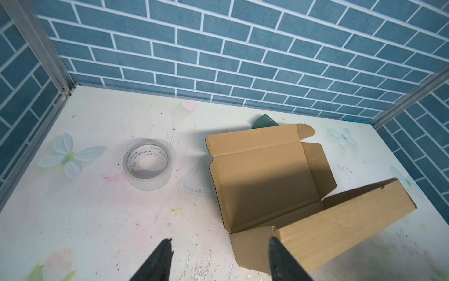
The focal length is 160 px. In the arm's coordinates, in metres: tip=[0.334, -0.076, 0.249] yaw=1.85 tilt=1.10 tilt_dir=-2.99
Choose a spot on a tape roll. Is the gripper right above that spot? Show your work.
Tape roll: pixel (147, 159)
Going straight down, the gripper lands at: (184, 265)
Offset right in the picture ~ -0.111 m
Offset up in the picture ~ 0.198 m
Picture right, in the arm's axes = (cos(yaw), sin(yaw)) = (cos(1.85), sin(1.85)) = (-0.276, 0.961)
Picture up, in the arm's axes = (-sin(yaw), cos(yaw)) = (-0.961, -0.276)
Move = offset right * picture right + offset up * picture up = -0.111 * (-0.276, 0.961) + 0.198 * (-0.961, -0.276) = (-0.160, -0.161) m
Target = tip + move = (0.334, -0.076) + (-0.160, -0.161) = (0.174, -0.237) m
Length of the move = sqrt((-0.160)**2 + (-0.161)**2) = 0.227 m
Lined up (within 0.02 m)? 0.227 >= 0.02, so no
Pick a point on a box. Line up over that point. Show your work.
Box: pixel (272, 173)
Going straight down, the gripper lands at: (184, 265)
Offset right in the picture ~ 0.206 m
Offset up in the picture ~ 0.189 m
Picture right, in the arm's axes = (cos(yaw), sin(yaw)) = (cos(1.85), sin(1.85)) = (-0.276, 0.961)
Picture up, in the arm's axes = (-sin(yaw), cos(yaw)) = (-0.961, -0.276)
Move = offset right * picture right + offset up * picture up = 0.206 * (-0.276, 0.961) + 0.189 * (-0.961, -0.276) = (-0.238, 0.146) m
Target = tip + move = (0.334, -0.076) + (-0.238, 0.146) = (0.096, 0.070) m
Length of the move = sqrt((-0.238)**2 + 0.146**2) = 0.279 m
Lined up to begin with (within 0.02 m)? 0.279 >= 0.02, so no
